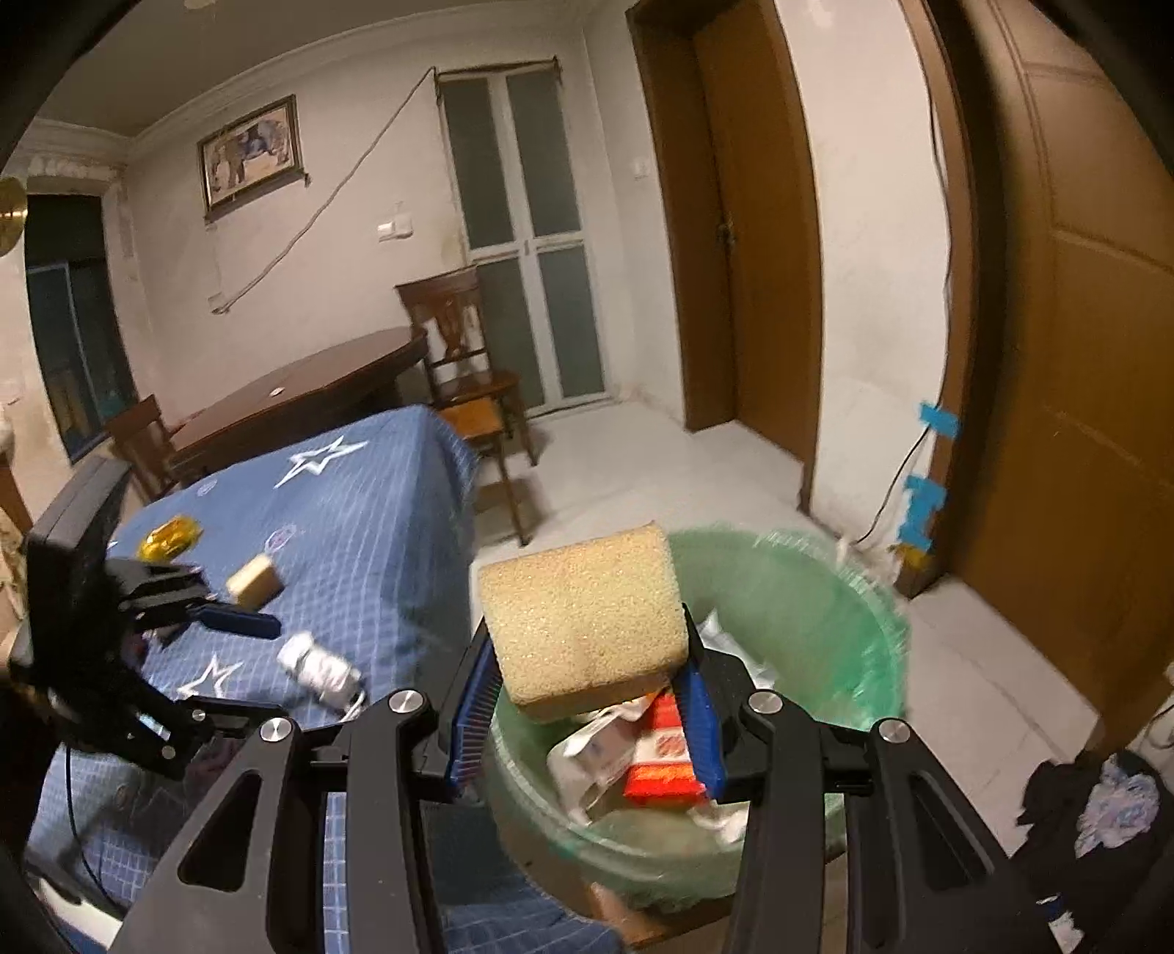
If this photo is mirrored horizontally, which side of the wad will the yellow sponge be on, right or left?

left

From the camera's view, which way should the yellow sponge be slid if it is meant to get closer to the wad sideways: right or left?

left

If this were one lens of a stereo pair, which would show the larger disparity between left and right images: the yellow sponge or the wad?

the yellow sponge

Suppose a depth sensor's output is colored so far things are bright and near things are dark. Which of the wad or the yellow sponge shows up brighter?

the wad

